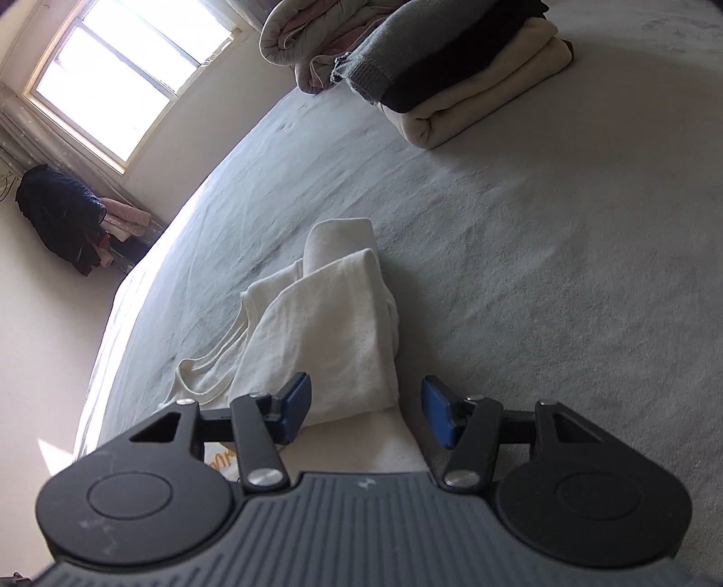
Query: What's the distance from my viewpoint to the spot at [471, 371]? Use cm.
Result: 15.8 cm
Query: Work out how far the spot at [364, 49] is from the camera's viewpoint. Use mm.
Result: 238 mm
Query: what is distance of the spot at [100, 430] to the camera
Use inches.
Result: 24.7 in
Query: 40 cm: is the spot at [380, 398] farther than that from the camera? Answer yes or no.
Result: no
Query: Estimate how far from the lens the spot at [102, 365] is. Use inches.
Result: 39.3 in
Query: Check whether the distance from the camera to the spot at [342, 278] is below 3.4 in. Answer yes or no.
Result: no
